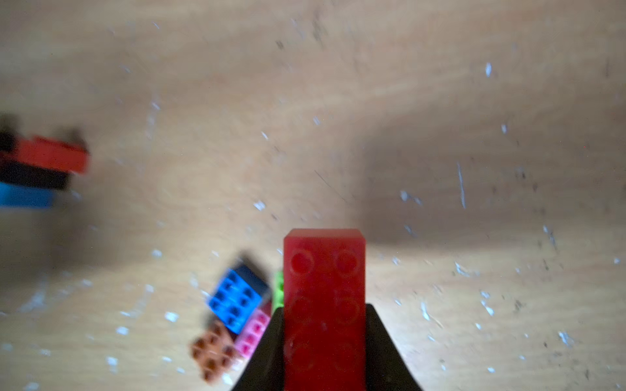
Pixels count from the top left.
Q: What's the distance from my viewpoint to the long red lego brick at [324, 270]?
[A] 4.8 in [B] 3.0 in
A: B
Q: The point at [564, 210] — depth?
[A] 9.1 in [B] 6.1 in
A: B
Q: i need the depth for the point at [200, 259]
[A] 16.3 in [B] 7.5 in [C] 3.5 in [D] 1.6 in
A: B
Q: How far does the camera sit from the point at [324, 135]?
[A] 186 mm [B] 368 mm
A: A
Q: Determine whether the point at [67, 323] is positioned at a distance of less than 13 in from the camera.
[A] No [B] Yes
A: B
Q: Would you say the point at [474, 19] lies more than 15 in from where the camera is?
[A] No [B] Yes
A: A
